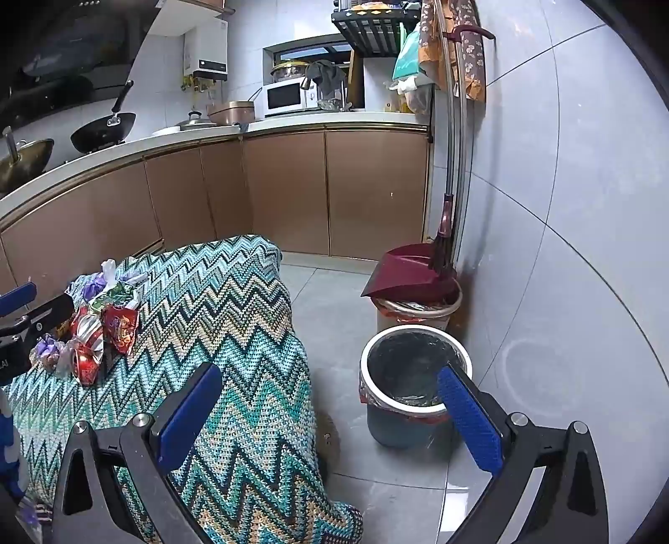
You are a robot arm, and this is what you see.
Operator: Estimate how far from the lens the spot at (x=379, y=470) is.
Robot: The spot at (x=379, y=470) appears at a camera distance of 53.2cm.
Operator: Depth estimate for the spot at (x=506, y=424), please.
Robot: The depth of the spot at (x=506, y=424) is 6.0cm.
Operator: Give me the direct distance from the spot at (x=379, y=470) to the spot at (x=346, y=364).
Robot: Between the spot at (x=379, y=470) and the spot at (x=346, y=364), the distance is 38.5cm.
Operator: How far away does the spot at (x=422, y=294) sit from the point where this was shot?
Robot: In this image, the depth of the spot at (x=422, y=294) is roughly 63.1cm.
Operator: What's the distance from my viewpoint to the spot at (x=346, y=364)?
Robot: Seen from the camera, the spot at (x=346, y=364) lies at a depth of 84.6cm.
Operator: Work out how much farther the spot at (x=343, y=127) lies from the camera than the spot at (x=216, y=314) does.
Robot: The spot at (x=343, y=127) is more remote from the camera than the spot at (x=216, y=314) by 59.6cm.
